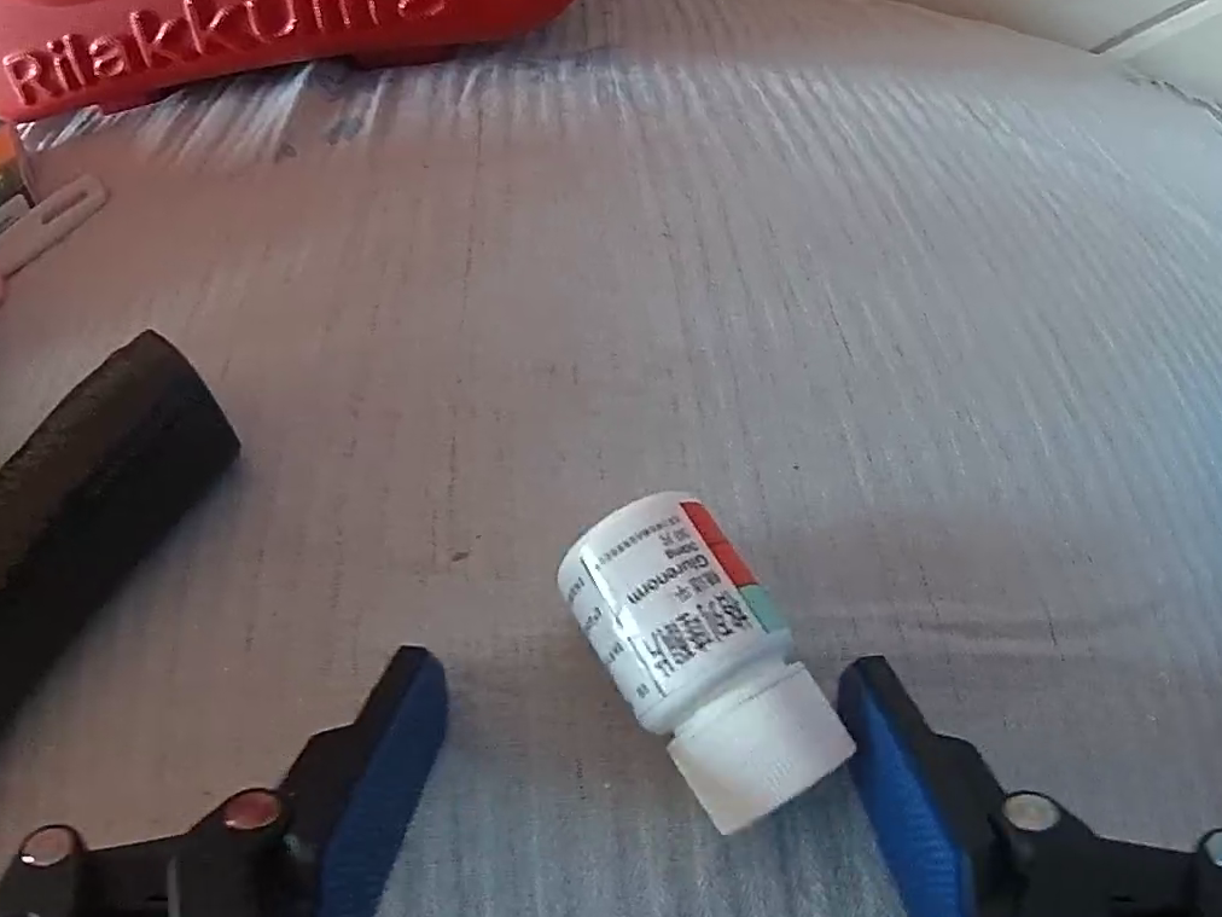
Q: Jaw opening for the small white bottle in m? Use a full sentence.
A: The true width of the small white bottle is 0.027 metres.
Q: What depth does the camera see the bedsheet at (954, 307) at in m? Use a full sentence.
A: The estimated depth of the bedsheet from the camera is 0.186 metres.
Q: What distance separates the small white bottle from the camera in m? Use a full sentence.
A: The small white bottle lies at roughly 0.108 metres from the camera.
